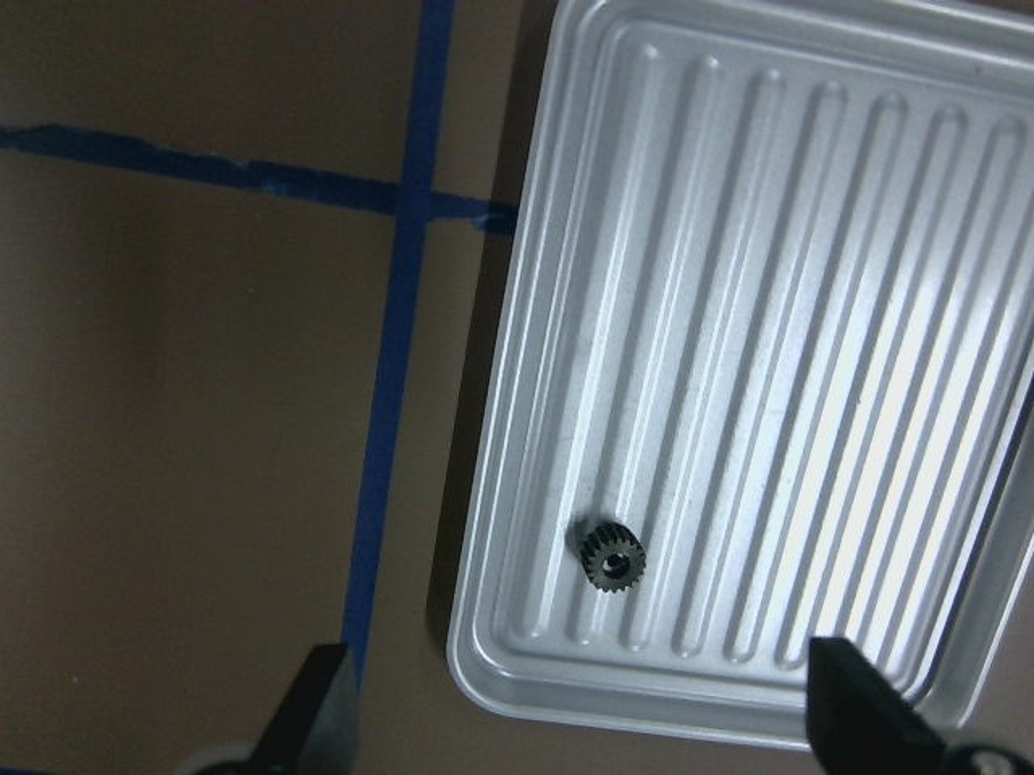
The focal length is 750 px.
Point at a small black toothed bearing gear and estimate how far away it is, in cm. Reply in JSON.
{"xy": [611, 549], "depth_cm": 25.3}
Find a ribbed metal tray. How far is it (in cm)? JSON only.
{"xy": [763, 351], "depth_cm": 24.9}
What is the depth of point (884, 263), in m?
0.242
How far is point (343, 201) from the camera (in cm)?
23.5
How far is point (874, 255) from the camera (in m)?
0.242
